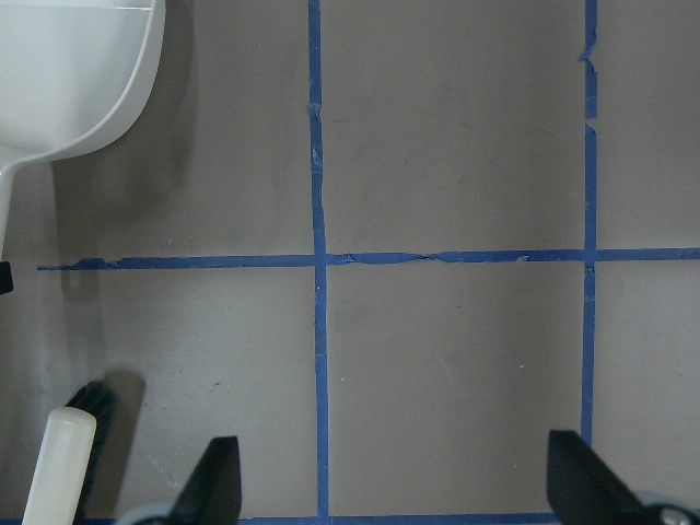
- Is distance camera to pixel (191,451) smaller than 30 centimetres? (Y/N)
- N.
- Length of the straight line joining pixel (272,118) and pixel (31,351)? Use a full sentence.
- The vector from pixel (272,118) to pixel (31,351) has a length of 29.9 centimetres.
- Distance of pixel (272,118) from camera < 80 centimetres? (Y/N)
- Y.
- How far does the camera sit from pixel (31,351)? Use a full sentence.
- Along the camera's viewing axis, pixel (31,351) is 45.3 centimetres out.
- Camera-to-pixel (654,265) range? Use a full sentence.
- Pixel (654,265) is at a depth of 44.5 centimetres.
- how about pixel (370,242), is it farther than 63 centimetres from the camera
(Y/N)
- N.
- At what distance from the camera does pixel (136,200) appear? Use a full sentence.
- From the lens, pixel (136,200) is about 44.4 centimetres away.
